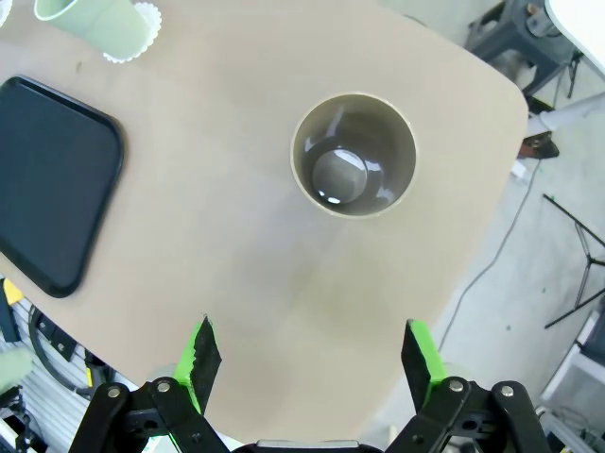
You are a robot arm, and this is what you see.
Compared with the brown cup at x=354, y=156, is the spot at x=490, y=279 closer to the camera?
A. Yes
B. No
B
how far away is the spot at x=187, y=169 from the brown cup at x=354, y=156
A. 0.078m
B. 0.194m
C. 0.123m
B
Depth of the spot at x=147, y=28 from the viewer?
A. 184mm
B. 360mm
B
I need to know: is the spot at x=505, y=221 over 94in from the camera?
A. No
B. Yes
A
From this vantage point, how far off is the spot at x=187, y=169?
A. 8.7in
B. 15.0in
B
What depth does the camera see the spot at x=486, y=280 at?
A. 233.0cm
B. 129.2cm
B
